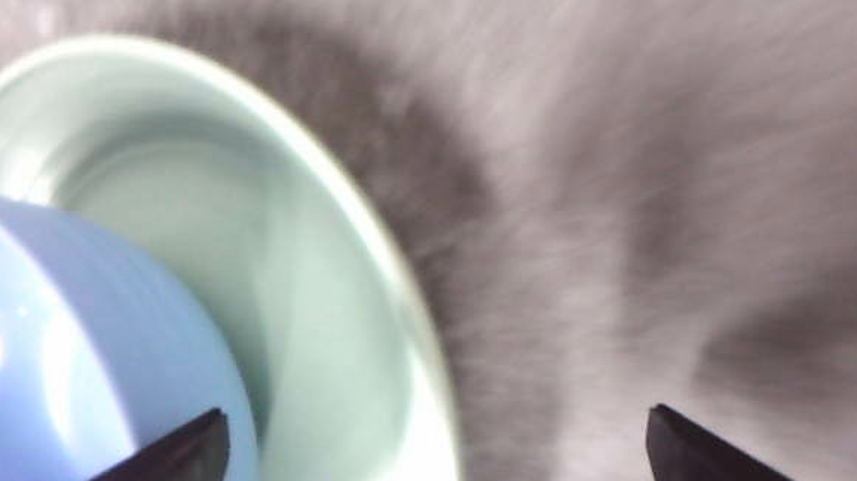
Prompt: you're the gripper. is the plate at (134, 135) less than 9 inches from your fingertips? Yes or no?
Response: Yes

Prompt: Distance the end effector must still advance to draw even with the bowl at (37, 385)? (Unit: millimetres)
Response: Roughly 67 millimetres

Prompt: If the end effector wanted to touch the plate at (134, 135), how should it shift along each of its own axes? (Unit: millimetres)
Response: 90 millimetres to the left, 37 millimetres up, 95 millimetres forward

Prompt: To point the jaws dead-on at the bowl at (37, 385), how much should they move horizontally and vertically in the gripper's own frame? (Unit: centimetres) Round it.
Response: 12 centimetres to the left, 3 centimetres down

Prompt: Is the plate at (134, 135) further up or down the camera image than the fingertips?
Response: Up

